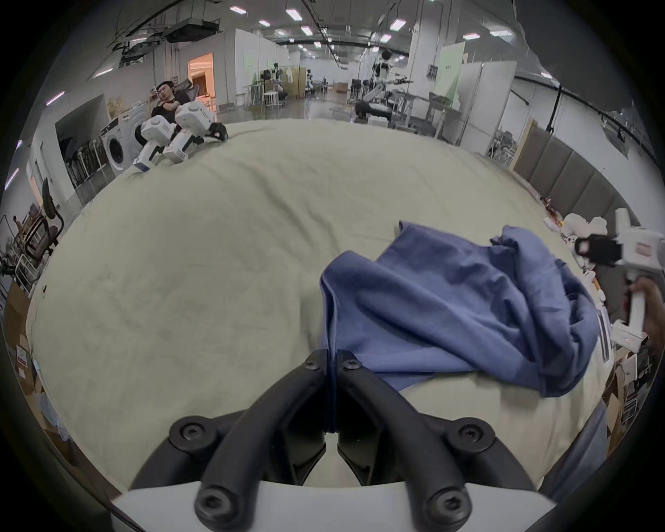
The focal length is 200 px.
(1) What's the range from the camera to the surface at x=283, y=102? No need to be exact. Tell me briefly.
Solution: It's roughly 398 centimetres from the lens.
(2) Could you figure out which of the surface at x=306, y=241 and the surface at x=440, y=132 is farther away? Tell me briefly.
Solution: The surface at x=440, y=132 sits farther back.
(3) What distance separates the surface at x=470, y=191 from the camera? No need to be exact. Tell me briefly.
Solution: The surface at x=470, y=191 sits about 42 centimetres away.
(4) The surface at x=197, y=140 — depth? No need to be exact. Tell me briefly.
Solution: 47 centimetres from the camera.
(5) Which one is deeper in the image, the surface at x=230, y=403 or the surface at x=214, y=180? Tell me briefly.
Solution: The farther one is the surface at x=214, y=180.
